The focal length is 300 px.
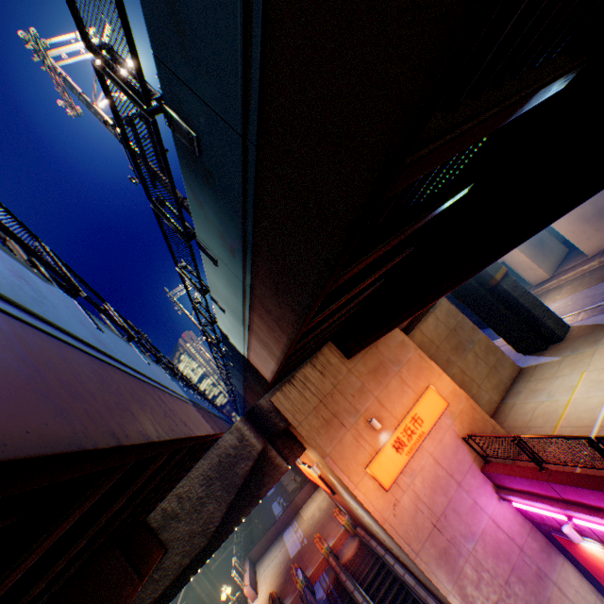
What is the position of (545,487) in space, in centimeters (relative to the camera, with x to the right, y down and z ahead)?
(785, 599, 975)

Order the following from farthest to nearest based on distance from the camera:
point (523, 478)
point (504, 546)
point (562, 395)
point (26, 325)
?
1. point (562, 395)
2. point (504, 546)
3. point (523, 478)
4. point (26, 325)

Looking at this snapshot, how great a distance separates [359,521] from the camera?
54.7 feet

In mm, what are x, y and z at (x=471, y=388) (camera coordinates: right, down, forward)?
(9387, 4785, 16734)

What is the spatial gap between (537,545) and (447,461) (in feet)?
14.1

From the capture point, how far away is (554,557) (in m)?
11.5

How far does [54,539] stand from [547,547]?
1638cm

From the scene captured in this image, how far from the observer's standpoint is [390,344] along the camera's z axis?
44.8ft

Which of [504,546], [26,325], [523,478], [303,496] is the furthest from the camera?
[303,496]

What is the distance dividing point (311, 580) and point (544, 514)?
13065 mm

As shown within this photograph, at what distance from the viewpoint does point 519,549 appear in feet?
37.2

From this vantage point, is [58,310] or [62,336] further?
[58,310]

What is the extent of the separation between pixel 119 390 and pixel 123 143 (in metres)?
6.37

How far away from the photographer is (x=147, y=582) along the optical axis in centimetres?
947

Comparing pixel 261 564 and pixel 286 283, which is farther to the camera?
pixel 261 564

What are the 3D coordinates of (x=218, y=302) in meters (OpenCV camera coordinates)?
(-2.13, 0.01, 7.70)

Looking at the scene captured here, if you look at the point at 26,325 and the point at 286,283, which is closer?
the point at 26,325

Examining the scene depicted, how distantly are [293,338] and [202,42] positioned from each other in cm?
388

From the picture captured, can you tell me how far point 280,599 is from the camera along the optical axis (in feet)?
55.1

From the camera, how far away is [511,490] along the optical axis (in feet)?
37.2

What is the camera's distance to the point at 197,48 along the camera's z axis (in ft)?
7.53

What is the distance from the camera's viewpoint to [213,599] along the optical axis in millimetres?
37031

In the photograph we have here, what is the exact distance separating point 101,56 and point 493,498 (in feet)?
54.6
